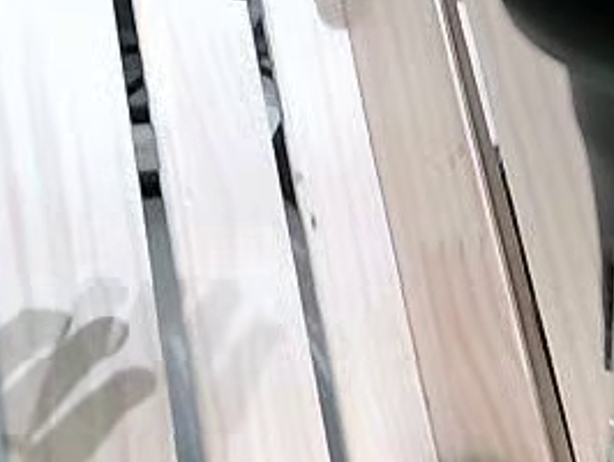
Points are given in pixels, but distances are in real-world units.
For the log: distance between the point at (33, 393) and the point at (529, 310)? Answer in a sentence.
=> distance from the point at (33, 393) to the point at (529, 310) is roughly 0.233 m
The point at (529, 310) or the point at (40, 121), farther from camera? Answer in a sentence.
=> Out of the point at (529, 310) and the point at (40, 121), the one further from the camera is the point at (529, 310).
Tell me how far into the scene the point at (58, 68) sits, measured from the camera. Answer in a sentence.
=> Measured from the camera, the point at (58, 68) is 0.309 m away.
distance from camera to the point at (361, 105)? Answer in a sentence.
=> The distance between the lens and the point at (361, 105) is 0.428 m.
